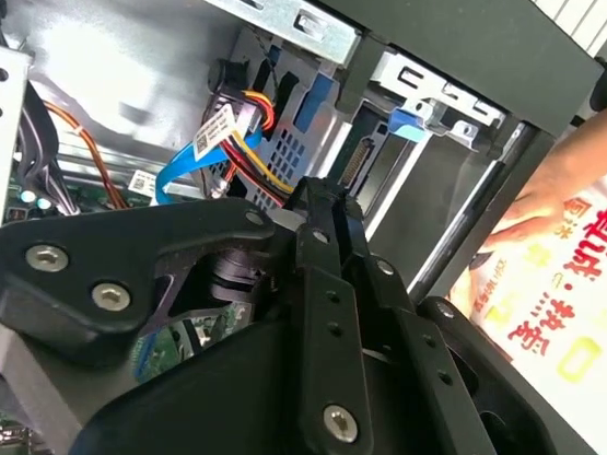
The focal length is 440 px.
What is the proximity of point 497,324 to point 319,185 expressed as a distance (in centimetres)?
63.0

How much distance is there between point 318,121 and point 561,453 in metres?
0.16

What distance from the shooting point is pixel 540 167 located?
496 millimetres

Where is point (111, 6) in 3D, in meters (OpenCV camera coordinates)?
(-0.110, -0.127, 0.246)

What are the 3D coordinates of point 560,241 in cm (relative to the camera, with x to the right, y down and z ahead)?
(36.9, 2.0, 62.7)

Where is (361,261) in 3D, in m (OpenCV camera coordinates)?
(0.017, 0.010, 0.128)

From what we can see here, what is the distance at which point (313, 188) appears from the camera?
5.92 inches

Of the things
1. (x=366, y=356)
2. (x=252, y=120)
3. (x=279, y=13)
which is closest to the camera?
(x=366, y=356)

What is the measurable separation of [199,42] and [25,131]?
6.22 inches

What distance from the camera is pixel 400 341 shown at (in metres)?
0.09

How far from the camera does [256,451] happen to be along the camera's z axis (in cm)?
6.1

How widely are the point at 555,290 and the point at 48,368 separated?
69.4 centimetres

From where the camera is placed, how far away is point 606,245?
594 millimetres

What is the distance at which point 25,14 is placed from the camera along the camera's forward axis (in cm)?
22.9

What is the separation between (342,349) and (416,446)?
0.066ft

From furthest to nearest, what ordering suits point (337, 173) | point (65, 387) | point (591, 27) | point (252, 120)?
point (591, 27) > point (252, 120) > point (337, 173) > point (65, 387)

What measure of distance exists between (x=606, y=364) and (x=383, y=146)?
579mm

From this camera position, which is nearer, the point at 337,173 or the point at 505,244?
the point at 337,173

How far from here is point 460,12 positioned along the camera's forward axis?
0.15 m

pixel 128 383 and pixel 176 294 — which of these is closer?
pixel 128 383

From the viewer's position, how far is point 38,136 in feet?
0.49

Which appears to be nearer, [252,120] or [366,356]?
[366,356]

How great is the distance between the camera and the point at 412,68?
0.16 metres
